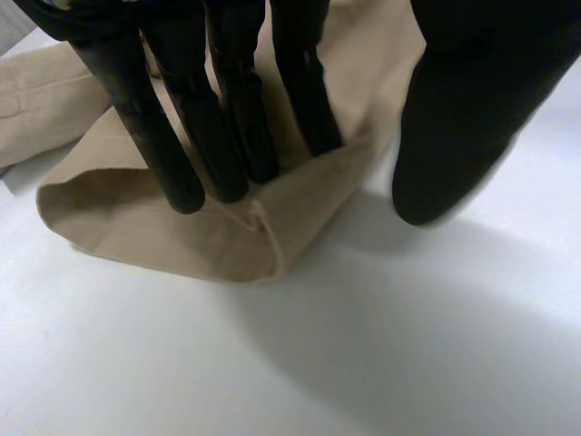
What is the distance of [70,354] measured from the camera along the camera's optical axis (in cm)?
18.0

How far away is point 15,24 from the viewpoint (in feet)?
2.002

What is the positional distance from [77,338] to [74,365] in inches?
0.55

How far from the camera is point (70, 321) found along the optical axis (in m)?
0.191

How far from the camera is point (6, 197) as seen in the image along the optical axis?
26.5 cm

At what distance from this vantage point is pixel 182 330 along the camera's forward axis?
0.581 feet

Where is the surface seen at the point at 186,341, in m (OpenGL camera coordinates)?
(-0.051, -0.059, -0.174)

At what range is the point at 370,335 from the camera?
0.160 m

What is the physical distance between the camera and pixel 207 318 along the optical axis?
0.179m

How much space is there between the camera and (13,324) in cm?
19.5

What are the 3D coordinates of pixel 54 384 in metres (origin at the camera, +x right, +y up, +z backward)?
(-0.116, -0.080, -0.173)

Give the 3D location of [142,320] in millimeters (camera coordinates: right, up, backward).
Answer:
(-77, -51, -184)

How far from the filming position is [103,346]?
18.0 cm
